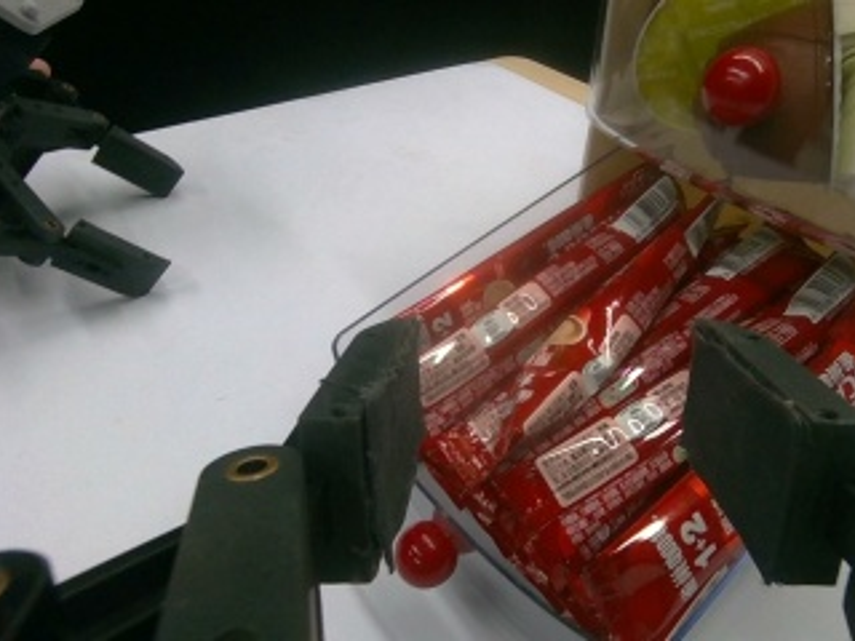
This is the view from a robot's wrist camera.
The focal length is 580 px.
Query: how wide the red knob at column 744, row 73 is (centimeters)?
Result: 1.6
Query: Guess how far the red knob at column 744, row 73 is from the lens. In centimeters, please.
Result: 13.2
